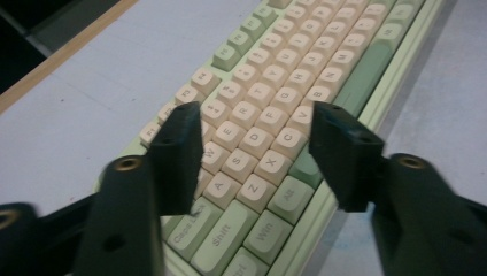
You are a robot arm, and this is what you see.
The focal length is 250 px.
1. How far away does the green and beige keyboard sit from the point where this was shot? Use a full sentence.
The green and beige keyboard sits 138 millimetres from the camera.
